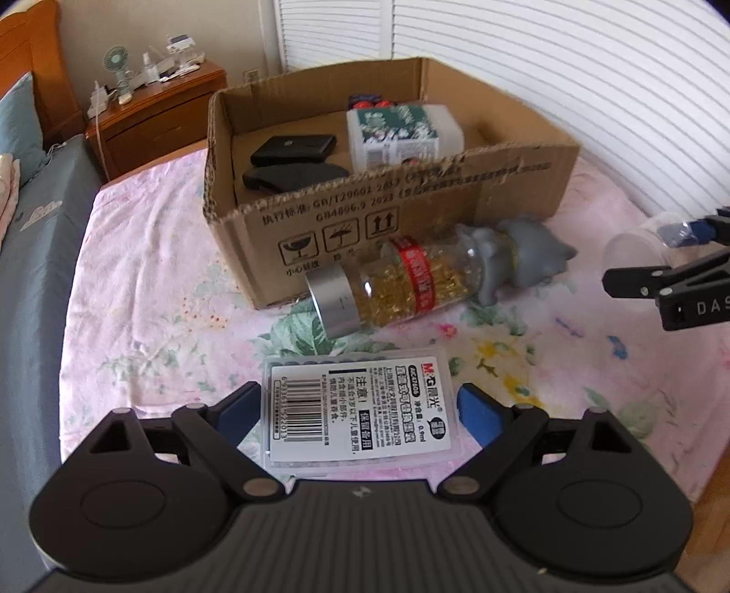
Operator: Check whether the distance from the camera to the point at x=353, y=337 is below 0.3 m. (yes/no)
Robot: yes
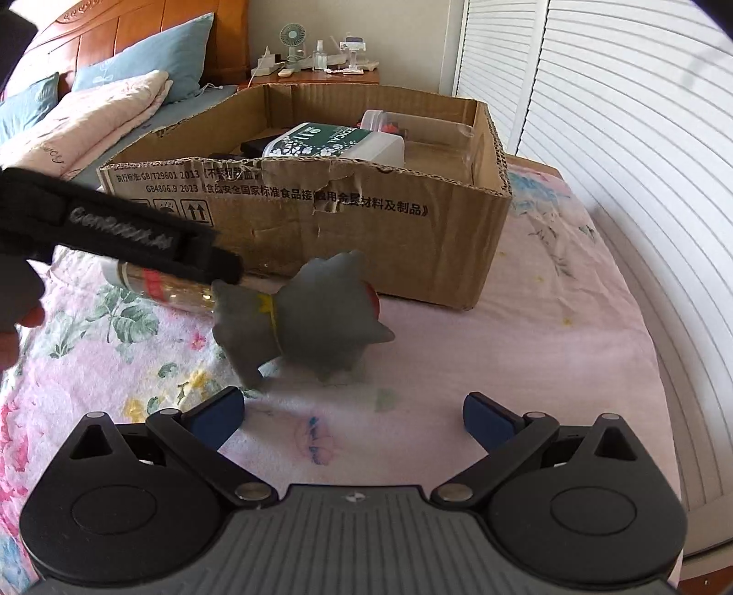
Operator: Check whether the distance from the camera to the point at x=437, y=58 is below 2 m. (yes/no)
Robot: yes
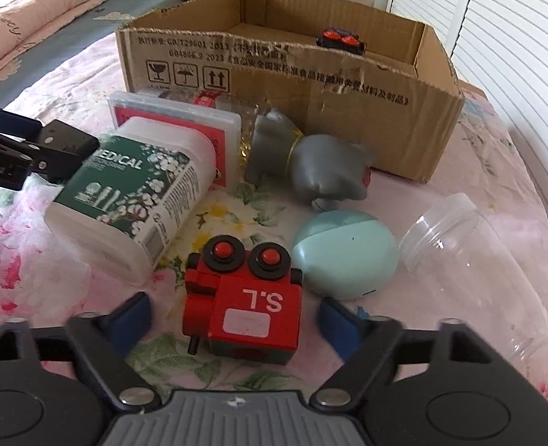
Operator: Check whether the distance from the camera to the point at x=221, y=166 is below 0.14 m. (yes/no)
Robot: no
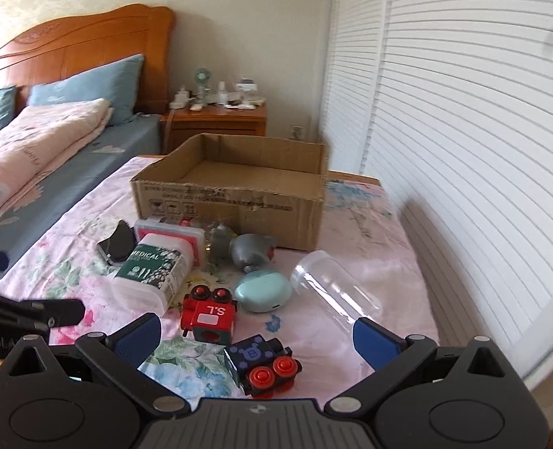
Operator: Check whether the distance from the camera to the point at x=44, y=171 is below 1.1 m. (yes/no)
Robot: yes
